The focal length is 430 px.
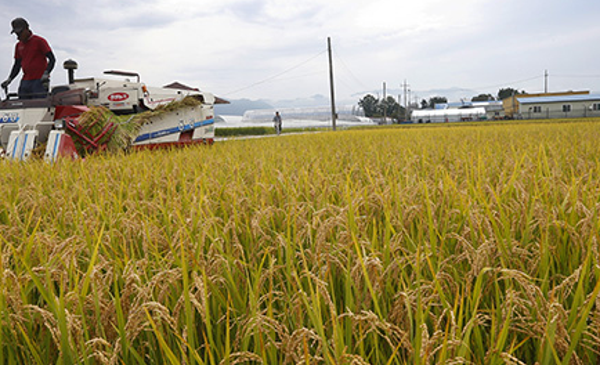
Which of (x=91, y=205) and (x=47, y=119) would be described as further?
(x=47, y=119)

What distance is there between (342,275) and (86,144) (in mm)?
5836

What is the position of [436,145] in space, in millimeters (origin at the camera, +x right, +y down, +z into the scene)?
(2065, -551, 6801)

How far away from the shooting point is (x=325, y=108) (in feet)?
245

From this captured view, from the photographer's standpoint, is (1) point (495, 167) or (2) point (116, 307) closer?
(2) point (116, 307)

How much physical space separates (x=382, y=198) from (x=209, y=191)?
1244mm

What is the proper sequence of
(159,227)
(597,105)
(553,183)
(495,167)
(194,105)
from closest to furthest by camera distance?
(159,227)
(553,183)
(495,167)
(194,105)
(597,105)

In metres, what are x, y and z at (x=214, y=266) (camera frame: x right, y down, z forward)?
(-0.27, 0.27, 1.35)

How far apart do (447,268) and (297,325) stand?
0.73 metres

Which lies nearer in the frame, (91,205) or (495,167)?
(91,205)

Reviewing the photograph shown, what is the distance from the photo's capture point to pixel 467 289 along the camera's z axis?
1146mm

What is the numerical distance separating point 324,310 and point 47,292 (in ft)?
2.45

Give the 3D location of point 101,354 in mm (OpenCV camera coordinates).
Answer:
(-399, 346, 827)

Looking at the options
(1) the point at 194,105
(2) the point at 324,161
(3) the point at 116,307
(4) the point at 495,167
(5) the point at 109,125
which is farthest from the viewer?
(1) the point at 194,105

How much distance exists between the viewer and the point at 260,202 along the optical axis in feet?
7.69

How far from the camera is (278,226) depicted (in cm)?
211

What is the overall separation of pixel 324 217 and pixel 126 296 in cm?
122

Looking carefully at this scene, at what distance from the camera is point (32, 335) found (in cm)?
108

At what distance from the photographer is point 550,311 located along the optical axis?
0.93 meters

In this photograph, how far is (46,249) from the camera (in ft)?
5.10

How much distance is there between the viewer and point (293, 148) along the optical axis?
746 centimetres

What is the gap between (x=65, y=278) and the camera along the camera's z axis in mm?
1242

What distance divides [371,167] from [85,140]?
4.39 meters
